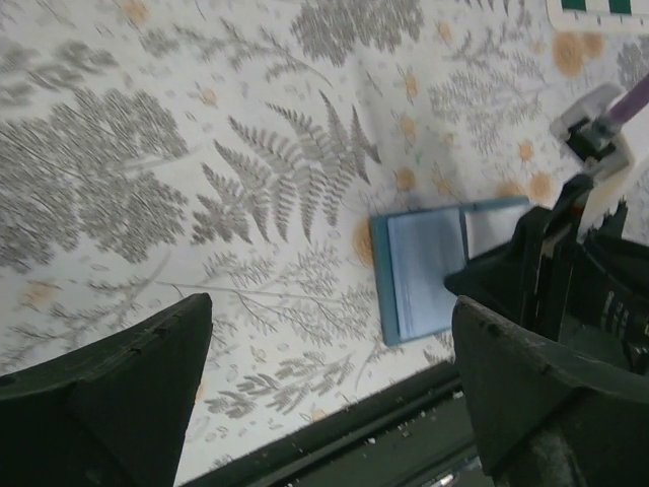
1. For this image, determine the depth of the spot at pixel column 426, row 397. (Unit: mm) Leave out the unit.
361
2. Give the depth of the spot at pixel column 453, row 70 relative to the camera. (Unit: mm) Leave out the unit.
372
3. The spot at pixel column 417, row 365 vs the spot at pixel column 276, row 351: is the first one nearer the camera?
no
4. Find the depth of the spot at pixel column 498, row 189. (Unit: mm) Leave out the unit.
391
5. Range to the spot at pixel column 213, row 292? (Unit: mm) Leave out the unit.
292
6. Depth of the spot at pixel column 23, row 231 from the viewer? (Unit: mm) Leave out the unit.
251
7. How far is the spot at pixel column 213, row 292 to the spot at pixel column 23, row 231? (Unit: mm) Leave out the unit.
113
